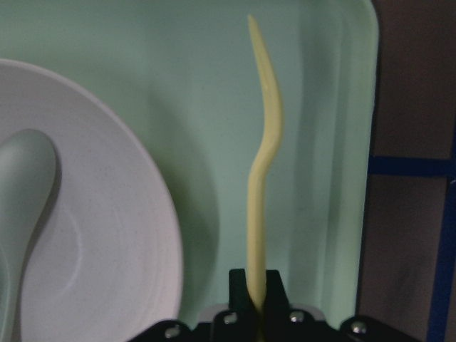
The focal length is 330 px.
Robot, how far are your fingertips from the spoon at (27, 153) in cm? about 13.8 cm
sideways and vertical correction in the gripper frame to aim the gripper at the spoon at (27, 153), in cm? left 12.0 cm and up 6.6 cm
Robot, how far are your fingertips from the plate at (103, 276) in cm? about 8.8 cm
